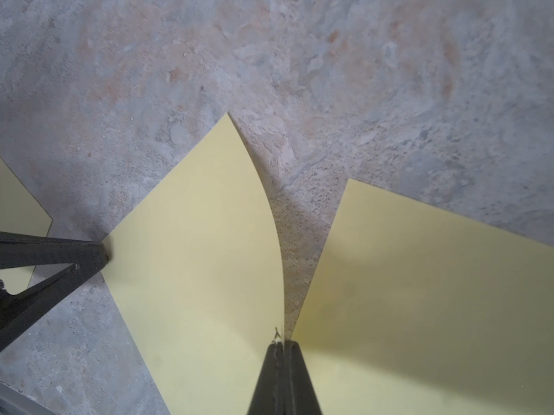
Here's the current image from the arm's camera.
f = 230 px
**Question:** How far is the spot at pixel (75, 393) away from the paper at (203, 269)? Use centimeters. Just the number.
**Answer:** 17.7

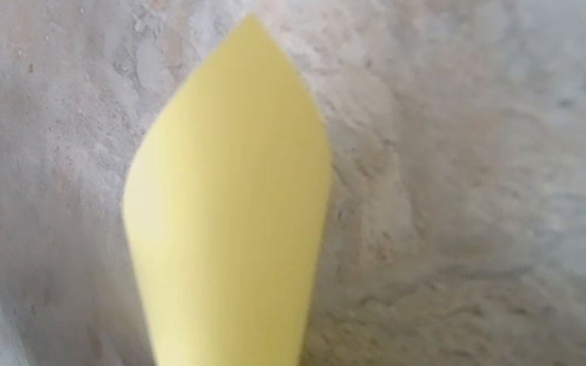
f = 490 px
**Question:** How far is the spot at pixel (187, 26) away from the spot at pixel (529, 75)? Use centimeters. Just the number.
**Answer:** 7.2

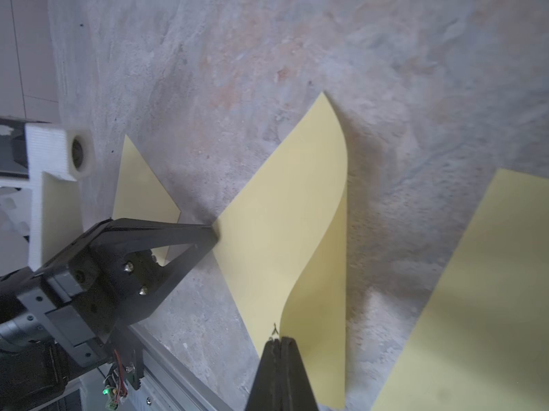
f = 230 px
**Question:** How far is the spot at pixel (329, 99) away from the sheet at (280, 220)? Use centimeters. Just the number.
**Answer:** 7.4

